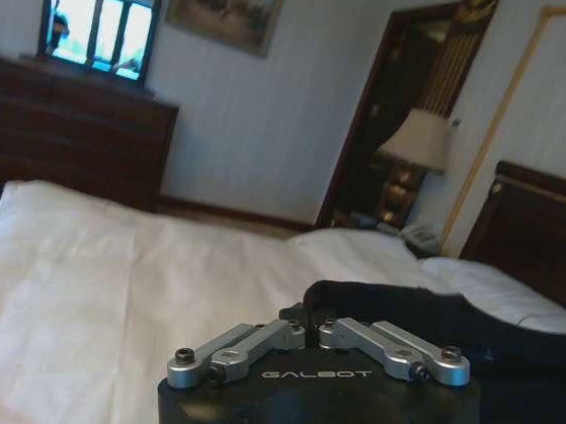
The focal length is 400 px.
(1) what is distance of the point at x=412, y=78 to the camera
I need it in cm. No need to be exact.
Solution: About 326 cm.
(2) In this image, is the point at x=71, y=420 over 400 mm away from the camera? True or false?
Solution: True.
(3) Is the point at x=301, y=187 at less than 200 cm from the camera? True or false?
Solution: False.
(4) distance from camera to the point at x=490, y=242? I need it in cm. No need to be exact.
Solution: About 210 cm.
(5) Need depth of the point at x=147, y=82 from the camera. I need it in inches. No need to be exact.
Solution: About 119 in.
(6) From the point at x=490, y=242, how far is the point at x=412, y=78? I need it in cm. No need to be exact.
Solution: About 170 cm.
